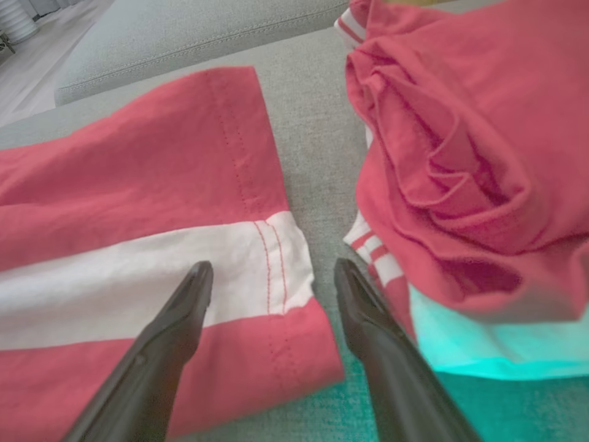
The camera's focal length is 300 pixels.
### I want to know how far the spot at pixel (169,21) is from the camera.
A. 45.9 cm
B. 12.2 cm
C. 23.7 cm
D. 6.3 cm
A

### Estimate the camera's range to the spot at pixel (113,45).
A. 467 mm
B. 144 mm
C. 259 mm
A

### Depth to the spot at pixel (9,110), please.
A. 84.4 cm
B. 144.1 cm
B

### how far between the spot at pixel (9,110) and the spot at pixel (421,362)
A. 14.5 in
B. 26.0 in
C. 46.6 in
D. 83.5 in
D

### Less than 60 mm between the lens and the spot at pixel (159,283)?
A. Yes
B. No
B

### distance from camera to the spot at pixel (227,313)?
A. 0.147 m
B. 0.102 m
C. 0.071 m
B

